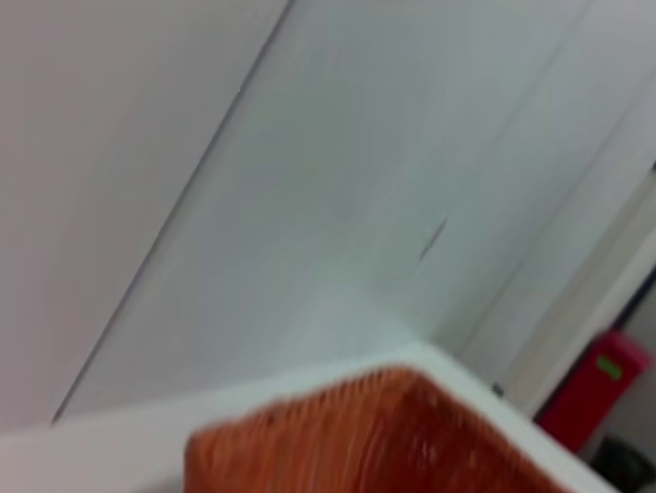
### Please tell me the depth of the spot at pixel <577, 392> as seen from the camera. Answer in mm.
2887 millimetres.

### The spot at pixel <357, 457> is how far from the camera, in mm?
502 millimetres.

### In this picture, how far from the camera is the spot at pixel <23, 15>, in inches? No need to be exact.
11 inches.

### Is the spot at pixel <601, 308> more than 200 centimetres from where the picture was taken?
Yep.

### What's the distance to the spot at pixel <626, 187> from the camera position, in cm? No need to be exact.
133 centimetres.

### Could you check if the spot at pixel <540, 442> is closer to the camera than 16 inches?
Nope.

